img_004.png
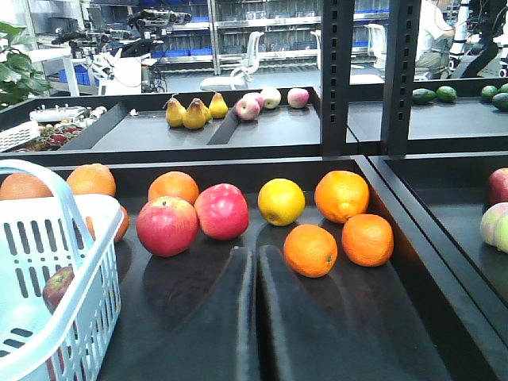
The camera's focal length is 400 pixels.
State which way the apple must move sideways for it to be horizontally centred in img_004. Right.
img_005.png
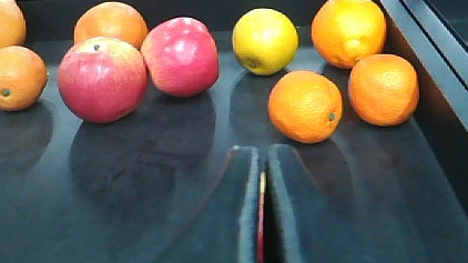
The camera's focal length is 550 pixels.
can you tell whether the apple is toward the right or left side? Left.
